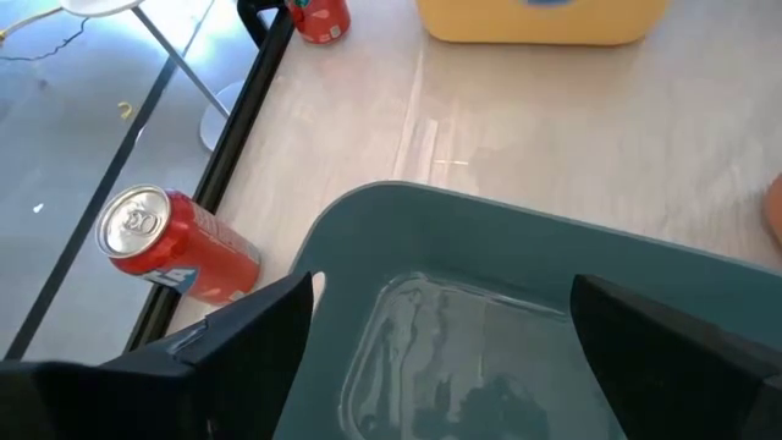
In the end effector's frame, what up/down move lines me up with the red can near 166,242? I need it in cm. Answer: down: 4.6
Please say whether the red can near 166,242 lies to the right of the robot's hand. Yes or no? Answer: no
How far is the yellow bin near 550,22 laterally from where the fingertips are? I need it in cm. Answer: right: 14.2
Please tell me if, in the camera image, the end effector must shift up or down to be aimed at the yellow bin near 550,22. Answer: up
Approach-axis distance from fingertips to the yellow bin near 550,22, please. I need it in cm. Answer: 33.4
